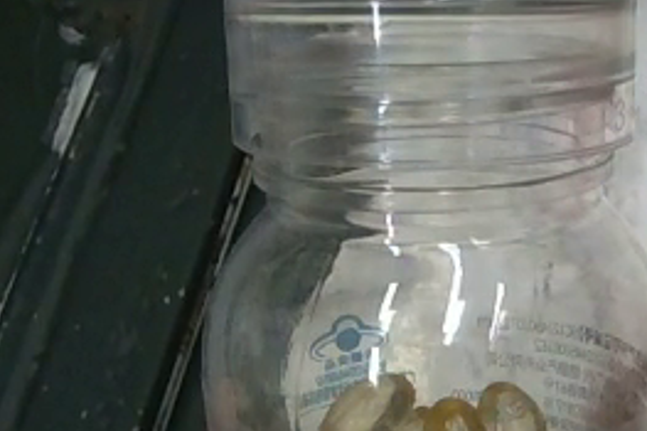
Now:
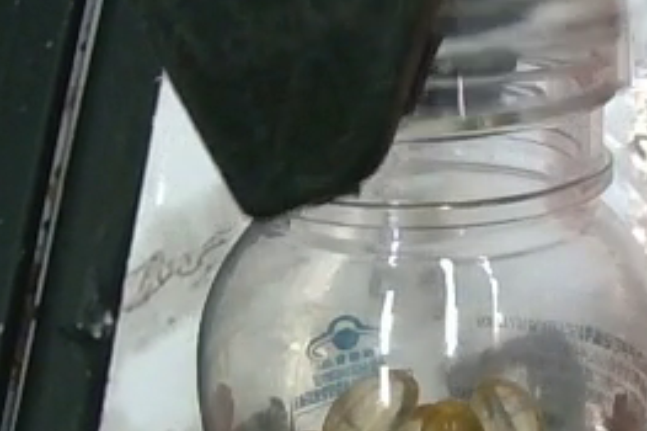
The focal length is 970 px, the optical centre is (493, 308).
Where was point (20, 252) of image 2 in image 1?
[209, 223]
